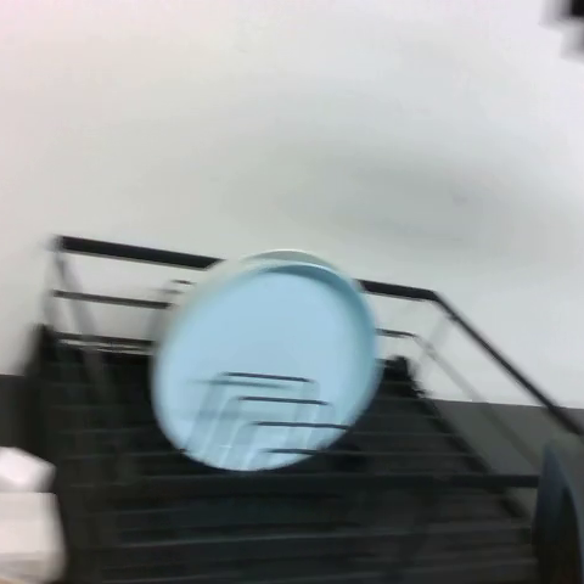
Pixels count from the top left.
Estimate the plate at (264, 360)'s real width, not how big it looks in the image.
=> My estimate is 20.0 centimetres.
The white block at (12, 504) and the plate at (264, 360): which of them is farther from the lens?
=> The plate is the farther one.
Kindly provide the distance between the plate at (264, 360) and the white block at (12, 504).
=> They're about 22.5 centimetres apart.
